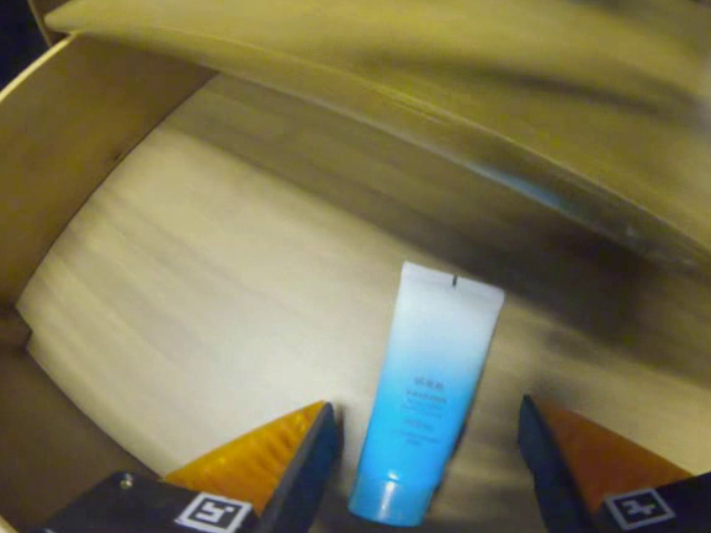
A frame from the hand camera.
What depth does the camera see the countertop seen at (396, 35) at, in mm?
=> Roughly 86 millimeters.
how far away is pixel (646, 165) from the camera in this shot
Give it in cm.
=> That's 6.9 centimeters.
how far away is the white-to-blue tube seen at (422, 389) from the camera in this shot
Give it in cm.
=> 13.3 centimeters, roughly.
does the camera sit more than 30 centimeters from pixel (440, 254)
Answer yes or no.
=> No
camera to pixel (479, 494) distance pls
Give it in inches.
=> I'd say 5.5 inches.
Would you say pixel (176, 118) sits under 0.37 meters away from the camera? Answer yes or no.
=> Yes
